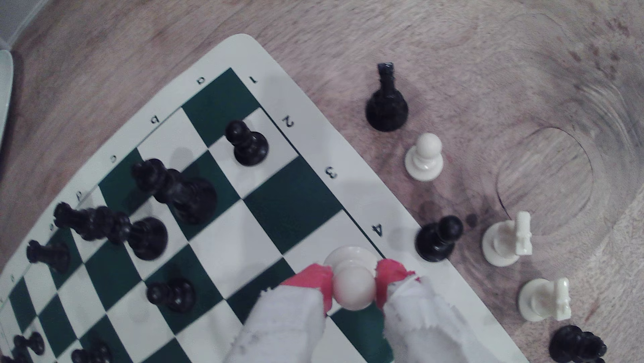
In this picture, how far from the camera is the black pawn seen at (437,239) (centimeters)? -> 17.6 centimeters.
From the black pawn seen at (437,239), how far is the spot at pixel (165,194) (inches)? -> 4.8 inches.
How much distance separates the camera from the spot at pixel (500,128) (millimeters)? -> 202 millimeters.
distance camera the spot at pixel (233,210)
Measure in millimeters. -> 205 millimeters.
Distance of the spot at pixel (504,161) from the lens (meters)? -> 0.197 meters.
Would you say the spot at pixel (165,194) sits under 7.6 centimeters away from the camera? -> No.
